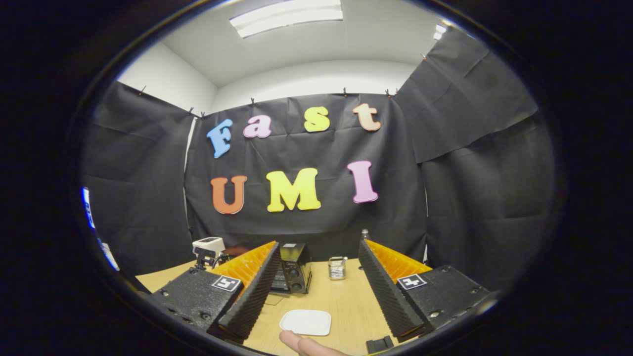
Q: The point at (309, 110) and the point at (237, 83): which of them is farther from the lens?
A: It would be the point at (237, 83).
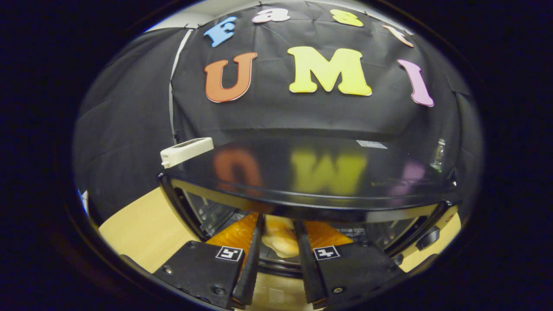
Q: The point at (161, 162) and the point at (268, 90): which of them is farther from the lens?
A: It would be the point at (161, 162).
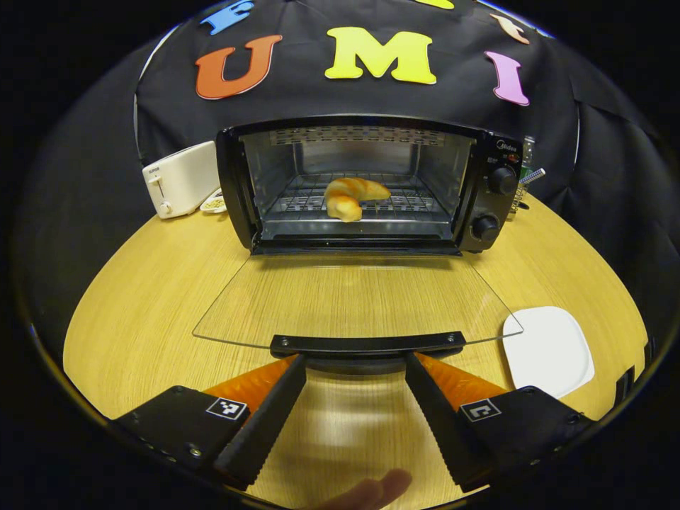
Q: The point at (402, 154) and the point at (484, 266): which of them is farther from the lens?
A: It would be the point at (402, 154).
